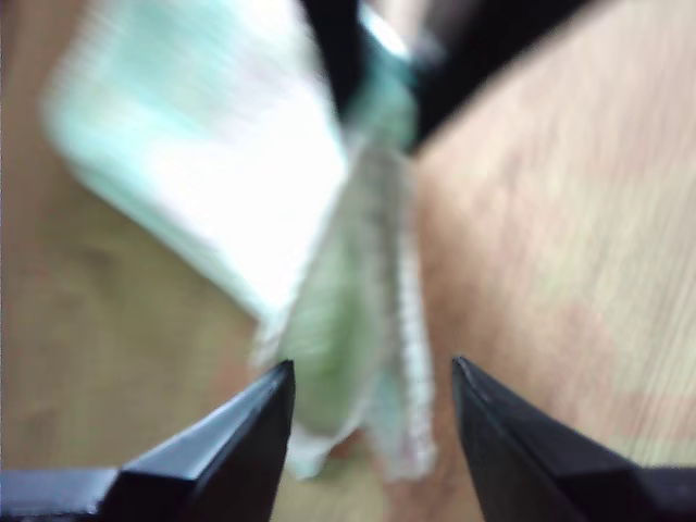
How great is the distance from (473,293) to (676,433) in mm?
80

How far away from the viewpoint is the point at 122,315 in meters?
0.248

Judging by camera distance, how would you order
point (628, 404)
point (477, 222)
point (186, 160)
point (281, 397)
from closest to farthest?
point (281, 397)
point (628, 404)
point (477, 222)
point (186, 160)

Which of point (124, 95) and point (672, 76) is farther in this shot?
point (124, 95)

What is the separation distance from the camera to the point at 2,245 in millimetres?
286

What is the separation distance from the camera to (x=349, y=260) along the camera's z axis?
0.119 m

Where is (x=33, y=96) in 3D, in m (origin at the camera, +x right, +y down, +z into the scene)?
(-0.193, -0.102, 0.295)

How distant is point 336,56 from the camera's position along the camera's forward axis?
83mm

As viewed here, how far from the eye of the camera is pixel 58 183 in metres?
0.277

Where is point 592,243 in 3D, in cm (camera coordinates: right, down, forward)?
(8.6, -0.9, 17.9)

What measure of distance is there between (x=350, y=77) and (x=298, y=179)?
138 millimetres

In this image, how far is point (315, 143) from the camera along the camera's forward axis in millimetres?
222

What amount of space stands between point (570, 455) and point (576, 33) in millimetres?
169

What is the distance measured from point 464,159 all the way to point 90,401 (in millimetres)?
214

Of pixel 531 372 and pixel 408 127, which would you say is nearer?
pixel 408 127

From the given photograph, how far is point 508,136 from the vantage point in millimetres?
194

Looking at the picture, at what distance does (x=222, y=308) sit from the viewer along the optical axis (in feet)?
0.751

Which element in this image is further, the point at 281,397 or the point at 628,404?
the point at 628,404

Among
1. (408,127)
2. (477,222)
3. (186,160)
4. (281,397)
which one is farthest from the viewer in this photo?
(186,160)

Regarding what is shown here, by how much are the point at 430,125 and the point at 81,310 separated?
23.3 centimetres

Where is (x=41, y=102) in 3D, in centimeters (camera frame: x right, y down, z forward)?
(-18.5, -9.7, 29.1)

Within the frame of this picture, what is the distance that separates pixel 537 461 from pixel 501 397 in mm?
24

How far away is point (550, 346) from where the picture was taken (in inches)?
7.04
